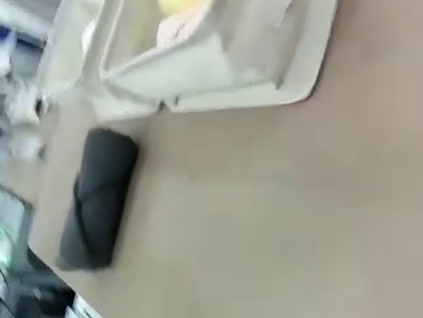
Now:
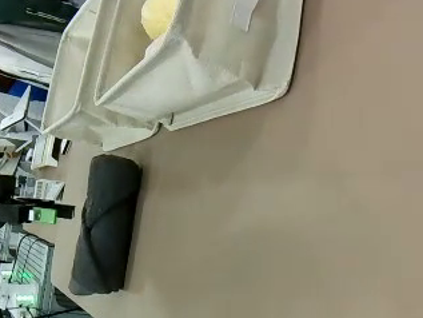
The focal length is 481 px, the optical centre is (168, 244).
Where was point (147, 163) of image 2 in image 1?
[144, 142]
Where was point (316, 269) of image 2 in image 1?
[326, 283]
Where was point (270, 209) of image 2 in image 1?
[280, 213]
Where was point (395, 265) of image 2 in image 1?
[409, 294]
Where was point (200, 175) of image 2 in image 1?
[205, 164]
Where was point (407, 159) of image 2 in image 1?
out of view
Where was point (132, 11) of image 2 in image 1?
out of view
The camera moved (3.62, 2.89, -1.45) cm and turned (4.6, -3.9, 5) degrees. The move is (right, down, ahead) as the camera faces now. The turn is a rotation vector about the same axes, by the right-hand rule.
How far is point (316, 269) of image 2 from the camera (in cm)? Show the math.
Match in image 1: (326, 283)
Lens distortion: too large to triangulate
Depth by eye ≈ 37.6 cm
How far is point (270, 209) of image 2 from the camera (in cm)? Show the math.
Match in image 1: (280, 213)
Lens distortion: small
With the camera's turn undone = (280, 213) rotated by (-4.6, 3.9, -5) degrees = (313, 240)
Shift in x = 313 - 270 = 43 px
Pixels from centre = 313 - 168 = 145 px
Depth = (focal length · move right - pixels from centre · move ahead) / shift = (481 · 3.62 - 145 · (-1.45)) / 43 = (1741.22 - (-210.25)) / 43 = 1951.47 / 43 = 45.4 cm
